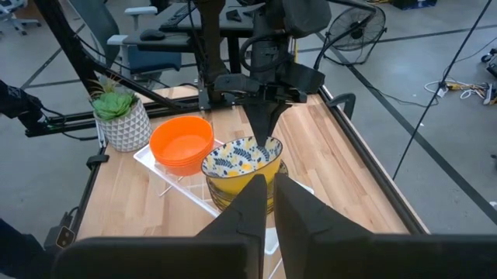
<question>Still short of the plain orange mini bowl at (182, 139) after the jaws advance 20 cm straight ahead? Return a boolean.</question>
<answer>True</answer>
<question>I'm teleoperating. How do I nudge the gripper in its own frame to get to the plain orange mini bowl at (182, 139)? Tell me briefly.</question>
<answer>Go 14.5 cm left, 12.6 cm down and 40.0 cm forward.</answer>
